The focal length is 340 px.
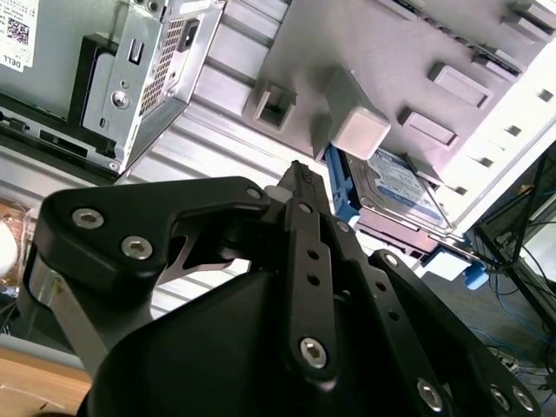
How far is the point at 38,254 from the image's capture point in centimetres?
7.5

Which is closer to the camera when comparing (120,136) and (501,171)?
(120,136)

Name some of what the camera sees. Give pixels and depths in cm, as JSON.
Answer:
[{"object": "disk", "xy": [401, 188], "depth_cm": 28.0}]

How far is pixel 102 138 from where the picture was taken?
191mm

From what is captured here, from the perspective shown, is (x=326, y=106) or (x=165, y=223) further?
(x=326, y=106)

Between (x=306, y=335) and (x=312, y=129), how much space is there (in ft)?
0.997

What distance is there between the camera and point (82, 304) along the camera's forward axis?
0.069 metres

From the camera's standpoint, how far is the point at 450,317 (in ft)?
0.326

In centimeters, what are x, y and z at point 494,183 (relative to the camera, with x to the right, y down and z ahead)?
(24.3, -2.5, 38.0)

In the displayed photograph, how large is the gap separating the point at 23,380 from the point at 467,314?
66.75 inches

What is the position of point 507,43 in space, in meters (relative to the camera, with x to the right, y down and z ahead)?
(0.202, -0.143, 0.298)

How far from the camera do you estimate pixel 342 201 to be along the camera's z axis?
0.757ft

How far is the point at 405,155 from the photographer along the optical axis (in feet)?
1.166

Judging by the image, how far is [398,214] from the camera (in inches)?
9.20

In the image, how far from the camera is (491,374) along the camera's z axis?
8.1 centimetres

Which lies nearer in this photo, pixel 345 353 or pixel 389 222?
pixel 345 353

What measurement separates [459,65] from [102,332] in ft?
1.149

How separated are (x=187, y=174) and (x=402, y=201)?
239mm
